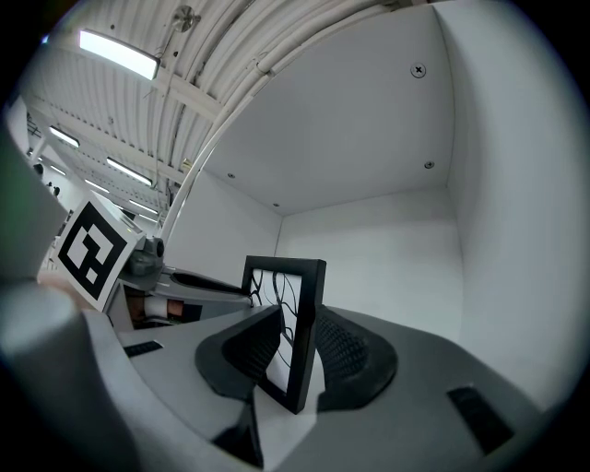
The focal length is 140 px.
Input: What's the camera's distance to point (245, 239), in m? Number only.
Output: 0.313
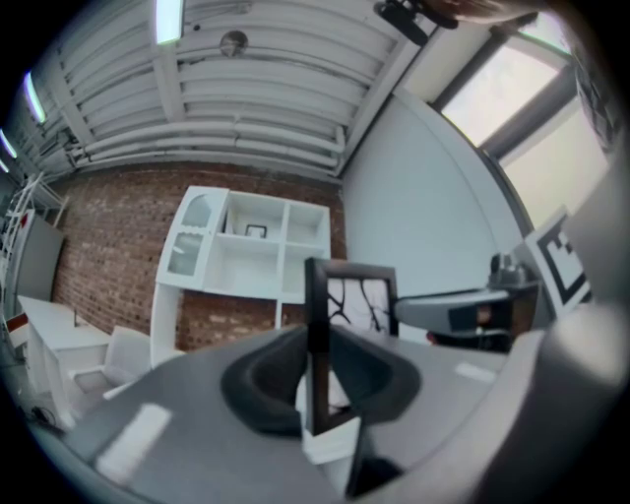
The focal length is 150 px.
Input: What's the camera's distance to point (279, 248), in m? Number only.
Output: 0.947
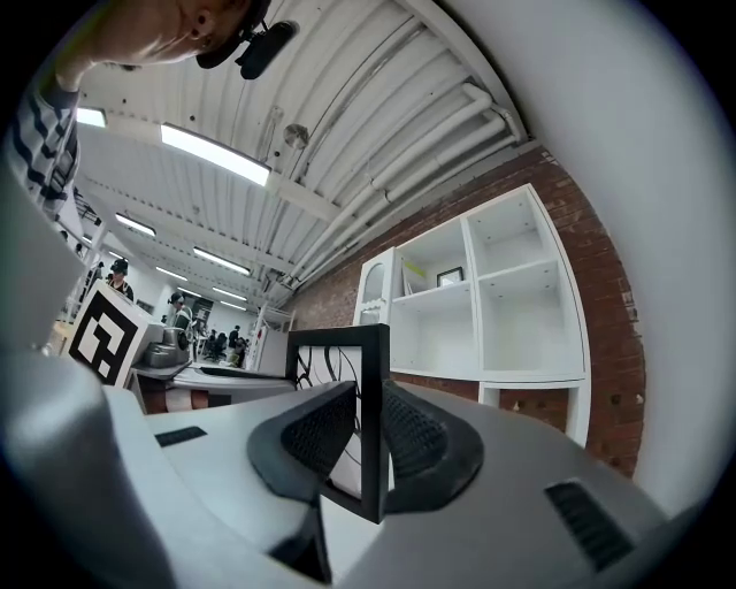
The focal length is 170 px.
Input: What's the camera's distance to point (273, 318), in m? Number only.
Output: 3.441
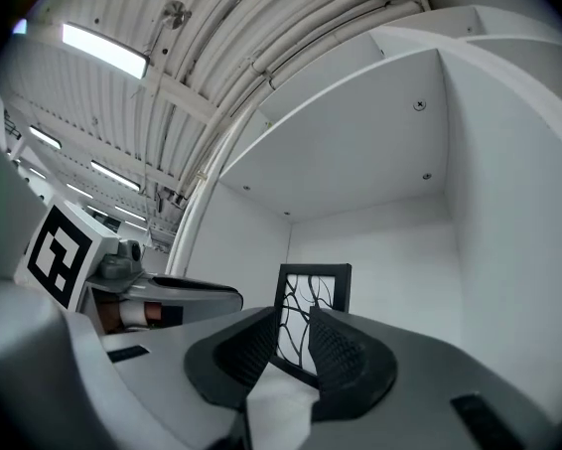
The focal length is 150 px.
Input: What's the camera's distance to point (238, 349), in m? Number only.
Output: 0.062
